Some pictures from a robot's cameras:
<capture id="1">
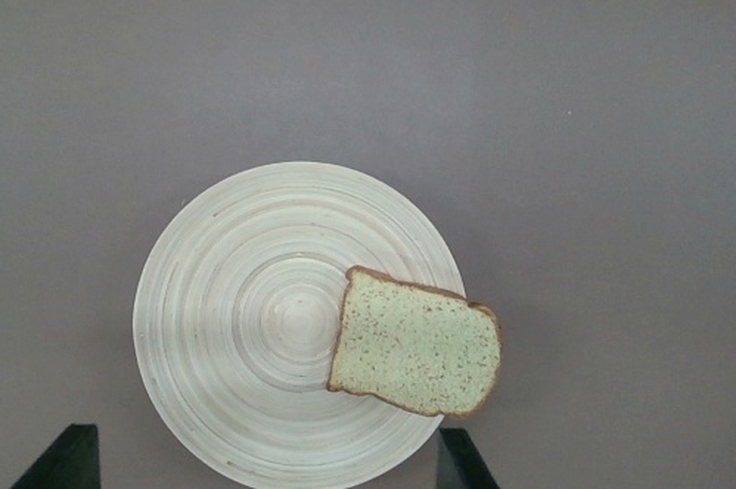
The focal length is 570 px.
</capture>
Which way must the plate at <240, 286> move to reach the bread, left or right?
right
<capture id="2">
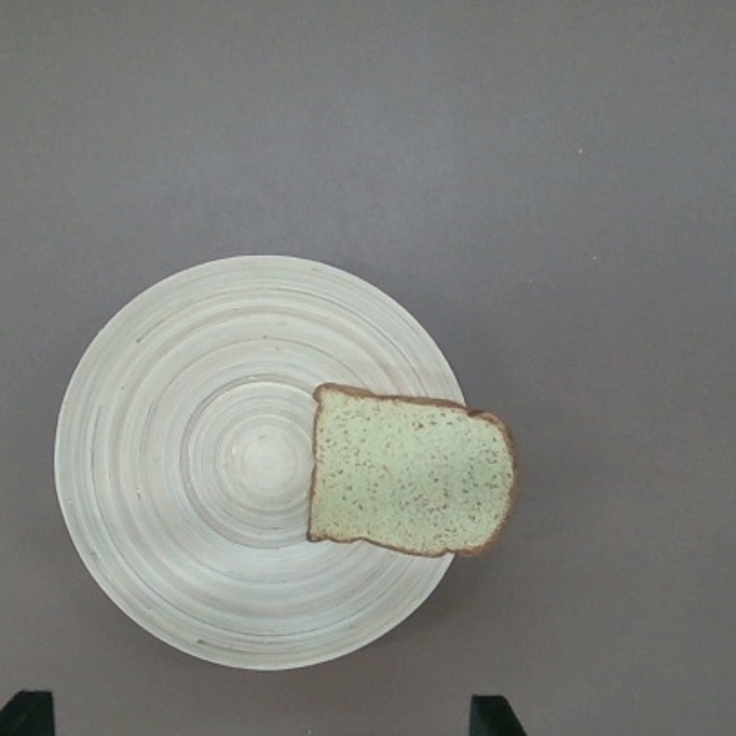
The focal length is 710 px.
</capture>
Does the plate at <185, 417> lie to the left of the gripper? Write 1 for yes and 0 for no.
1
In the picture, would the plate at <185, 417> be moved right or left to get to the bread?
right
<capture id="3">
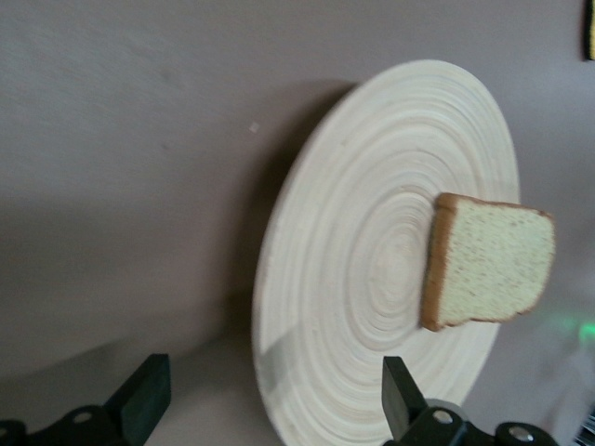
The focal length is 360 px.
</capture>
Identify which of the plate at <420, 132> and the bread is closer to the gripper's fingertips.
the plate
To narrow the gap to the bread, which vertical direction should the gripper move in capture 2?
up
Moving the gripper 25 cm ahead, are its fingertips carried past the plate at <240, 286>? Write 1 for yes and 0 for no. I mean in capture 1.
0
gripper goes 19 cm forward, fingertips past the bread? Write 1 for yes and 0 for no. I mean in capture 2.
0
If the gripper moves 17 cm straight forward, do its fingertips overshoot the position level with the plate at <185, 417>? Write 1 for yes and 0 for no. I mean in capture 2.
0
